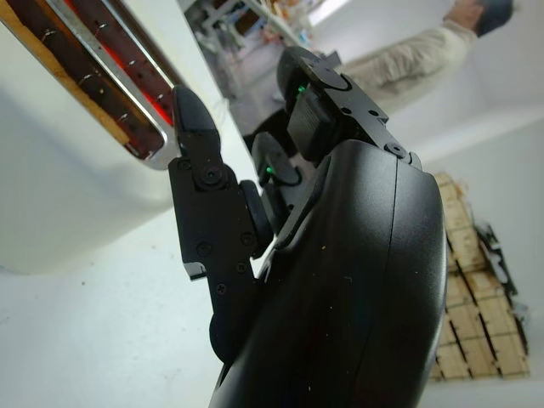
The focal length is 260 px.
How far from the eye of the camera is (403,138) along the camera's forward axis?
129.32 inches

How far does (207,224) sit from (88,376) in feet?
0.735

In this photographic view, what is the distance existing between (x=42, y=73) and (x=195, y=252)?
101 mm

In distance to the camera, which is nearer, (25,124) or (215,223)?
(215,223)

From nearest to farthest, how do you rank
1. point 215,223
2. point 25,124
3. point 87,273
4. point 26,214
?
point 215,223 → point 25,124 → point 26,214 → point 87,273

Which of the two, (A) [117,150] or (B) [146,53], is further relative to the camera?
(B) [146,53]

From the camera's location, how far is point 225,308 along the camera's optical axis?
6.3cm

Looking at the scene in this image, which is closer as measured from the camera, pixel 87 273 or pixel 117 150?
pixel 117 150

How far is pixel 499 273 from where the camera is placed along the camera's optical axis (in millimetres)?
2395

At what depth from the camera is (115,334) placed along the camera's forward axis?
9.10 inches

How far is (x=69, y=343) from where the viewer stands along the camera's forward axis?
7.78 inches

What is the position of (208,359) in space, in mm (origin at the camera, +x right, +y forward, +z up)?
(-71, 320, -199)

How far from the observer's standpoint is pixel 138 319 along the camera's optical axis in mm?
255

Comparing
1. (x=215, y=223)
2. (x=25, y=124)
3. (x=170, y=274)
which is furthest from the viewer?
(x=170, y=274)

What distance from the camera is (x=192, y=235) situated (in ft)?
0.234

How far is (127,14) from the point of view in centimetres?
16.4

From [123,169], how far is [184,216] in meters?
0.066

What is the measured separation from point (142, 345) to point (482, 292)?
3232 mm

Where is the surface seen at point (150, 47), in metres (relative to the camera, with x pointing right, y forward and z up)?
(-0.078, 0.174, 0.105)

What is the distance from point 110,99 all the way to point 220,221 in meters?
0.114

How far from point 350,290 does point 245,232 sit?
0.033 metres

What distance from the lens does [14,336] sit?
17.0 cm

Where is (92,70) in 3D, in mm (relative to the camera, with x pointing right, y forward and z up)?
(-90, 133, 68)
